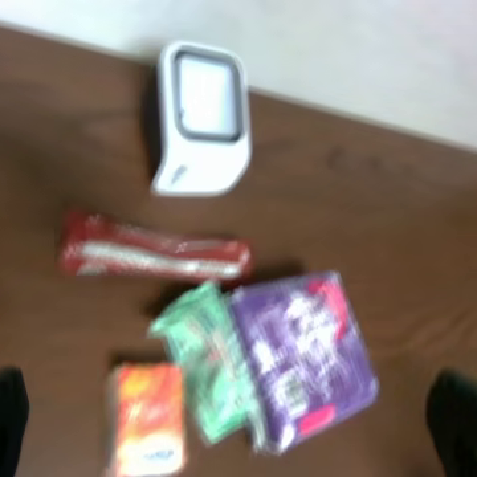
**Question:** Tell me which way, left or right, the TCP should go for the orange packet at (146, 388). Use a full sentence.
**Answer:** From the hand's current position, the orange packet at (146, 388) is to the left.

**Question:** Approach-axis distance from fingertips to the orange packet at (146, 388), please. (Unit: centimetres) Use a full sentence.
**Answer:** In the gripper's forward direction, the gap from the tips to the orange packet at (146, 388) measures 16.3 centimetres.

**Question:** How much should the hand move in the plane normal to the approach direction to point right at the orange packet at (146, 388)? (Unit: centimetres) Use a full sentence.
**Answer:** Move the gripper 5.9 centimetres to the left and 16.4 centimetres down.

